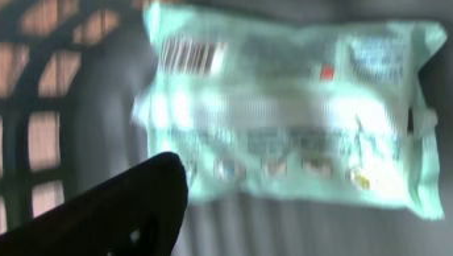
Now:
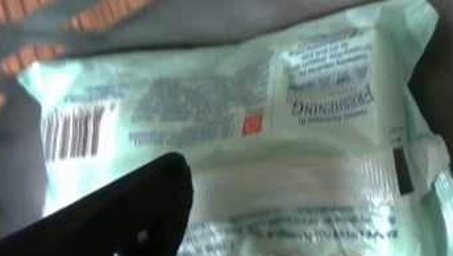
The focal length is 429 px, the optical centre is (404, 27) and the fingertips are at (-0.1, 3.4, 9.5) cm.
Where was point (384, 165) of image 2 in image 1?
[401, 115]
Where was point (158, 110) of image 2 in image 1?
[255, 53]
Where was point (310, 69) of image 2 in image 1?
[365, 51]
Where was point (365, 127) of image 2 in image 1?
[396, 91]
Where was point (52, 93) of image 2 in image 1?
[169, 24]
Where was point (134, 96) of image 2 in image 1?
[237, 41]
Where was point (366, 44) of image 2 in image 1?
[403, 44]
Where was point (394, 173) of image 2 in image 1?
[406, 121]
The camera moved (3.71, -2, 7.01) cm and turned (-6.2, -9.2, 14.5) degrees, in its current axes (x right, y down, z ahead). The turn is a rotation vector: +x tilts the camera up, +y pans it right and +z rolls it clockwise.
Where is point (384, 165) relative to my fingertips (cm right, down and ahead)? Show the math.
Match in image 1: (401, 115)
Lens distortion: small
Corrected for the turn = (401, 115) rotated by (6.2, 9.2, -14.5) degrees = (486, 58)
Shift in y = 58 - 165 = -107 px
Pixels from centre = 58 - 27 = 31 px
Depth = (focal length * move down - pixels from centre * move ahead) / shift = (429 * (-2) - 31 * 7.01) / (-107) = (-858 - 217.31) / (-107) = -1075.31 / (-107) = 10.0 cm
Right of the camera = (x - centre x) * depth / focal length = (384 - 404) * 10.0 / 429 = -0.5 cm
Down from the camera = (y - centre y) * depth / focal length = (165 - 27) * 10.0 / 429 = 3.2 cm
From the fingertips = (right, down, depth) - fingertips = (-0.5, 3.2, 10.0) - (-0.1, 3.4, 9.5) = (-0.4, -0.2, 0.5) cm
Between the fingers? maybe
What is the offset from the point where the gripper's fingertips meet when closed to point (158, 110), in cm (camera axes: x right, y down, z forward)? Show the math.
Match in image 1: (255, 53)
Lens distortion: small
Corrected for the turn = (255, 53) rotated by (6.2, 9.2, -14.5) degrees = (333, 33)
Shift in x = 333 - 158 = 175 px
Pixels from centre = 333 - 404 = -71 px
Depth = (focal length * move right - pixels from centre * move ahead) / shift = (429 * 3.71 - (-71) * 7.01) / 175 = (1591.59 - (-497.71)) / 175 = 2089.3 / 175 = 11.9 cm
Right of the camera = (x - centre x) * depth / focal length = (158 - 404) * 11.9 / 429 = -6.8 cm
Down from the camera = (y - centre y) * depth / focal length = (110 - 27) * 11.9 / 429 = 2.3 cm
From the fingertips = (right, down, depth) - fingertips = (-6.8, 2.3, 11.9) - (-0.1, 3.4, 9.5) = (-6.7, -1.1, 2.4) cm
Between the fingers? no
